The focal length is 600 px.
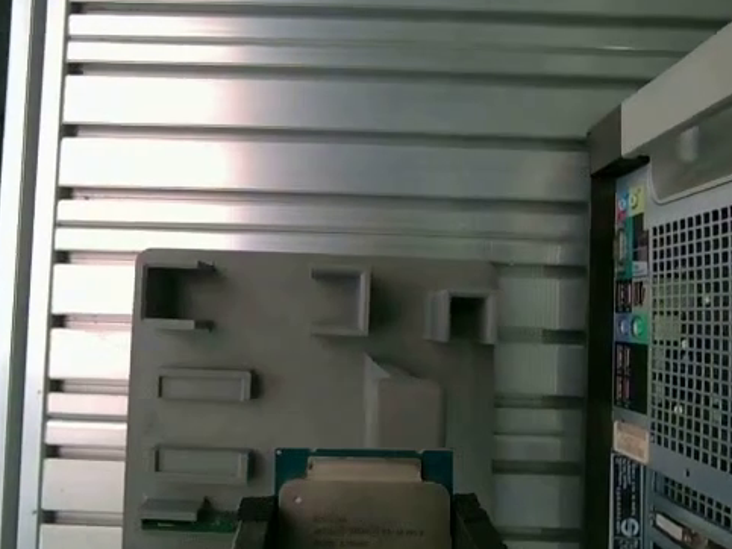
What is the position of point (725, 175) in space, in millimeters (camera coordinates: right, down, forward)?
(153, -42, 265)

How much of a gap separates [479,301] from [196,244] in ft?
0.570

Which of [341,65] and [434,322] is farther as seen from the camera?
[341,65]

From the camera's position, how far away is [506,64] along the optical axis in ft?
1.263

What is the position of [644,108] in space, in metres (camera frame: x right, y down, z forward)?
(0.136, -0.081, 0.304)

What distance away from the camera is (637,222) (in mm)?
337

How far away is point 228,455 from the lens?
341 millimetres

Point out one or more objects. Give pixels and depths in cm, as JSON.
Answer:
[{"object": "grey tray", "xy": [238, 323], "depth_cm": 35.8}, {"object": "cpu", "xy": [359, 520], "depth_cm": 14.6}]

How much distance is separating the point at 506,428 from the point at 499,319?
66mm

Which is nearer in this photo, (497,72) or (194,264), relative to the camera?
(194,264)

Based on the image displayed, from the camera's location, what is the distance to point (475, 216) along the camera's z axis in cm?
37.8

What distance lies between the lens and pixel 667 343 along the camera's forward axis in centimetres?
30.5

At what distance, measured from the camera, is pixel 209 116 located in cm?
37.3

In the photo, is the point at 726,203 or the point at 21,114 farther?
the point at 21,114

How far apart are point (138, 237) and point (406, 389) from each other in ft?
0.729

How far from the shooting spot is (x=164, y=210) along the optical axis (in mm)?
368

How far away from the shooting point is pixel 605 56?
0.389 m

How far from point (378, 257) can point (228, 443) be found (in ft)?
0.470
